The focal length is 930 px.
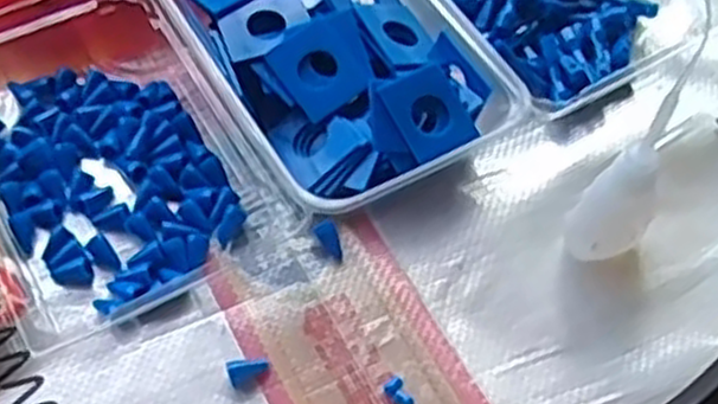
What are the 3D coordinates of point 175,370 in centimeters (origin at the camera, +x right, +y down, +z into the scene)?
(-7.2, 6.6, 36.4)

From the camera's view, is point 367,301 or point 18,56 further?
point 18,56

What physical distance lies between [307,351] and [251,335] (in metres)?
0.024

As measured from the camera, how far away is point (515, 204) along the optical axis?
405mm

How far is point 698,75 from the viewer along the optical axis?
447 mm

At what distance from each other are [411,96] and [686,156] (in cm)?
13.1

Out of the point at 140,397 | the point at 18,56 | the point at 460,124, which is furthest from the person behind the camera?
the point at 18,56

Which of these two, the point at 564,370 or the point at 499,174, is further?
the point at 499,174

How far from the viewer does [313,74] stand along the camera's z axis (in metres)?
0.412

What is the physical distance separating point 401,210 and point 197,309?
0.322ft

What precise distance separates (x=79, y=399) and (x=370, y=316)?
11.6cm

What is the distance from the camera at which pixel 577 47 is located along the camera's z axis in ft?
1.456

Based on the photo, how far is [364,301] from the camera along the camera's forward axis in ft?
1.242

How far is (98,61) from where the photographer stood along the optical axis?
46.0 centimetres

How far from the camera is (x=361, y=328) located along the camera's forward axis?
0.371 m

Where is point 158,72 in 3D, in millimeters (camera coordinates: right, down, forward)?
(-95, -61, 444)

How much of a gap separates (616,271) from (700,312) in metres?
0.037

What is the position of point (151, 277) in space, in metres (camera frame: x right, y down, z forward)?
(-0.085, 0.031, 0.379)

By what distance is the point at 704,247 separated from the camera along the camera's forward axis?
39.8cm

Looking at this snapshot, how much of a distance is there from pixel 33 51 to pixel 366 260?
20.0 centimetres

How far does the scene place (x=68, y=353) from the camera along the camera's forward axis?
36.6 centimetres

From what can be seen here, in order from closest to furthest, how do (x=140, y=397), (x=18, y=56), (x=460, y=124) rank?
(x=140, y=397) < (x=460, y=124) < (x=18, y=56)

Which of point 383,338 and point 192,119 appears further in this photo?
point 192,119
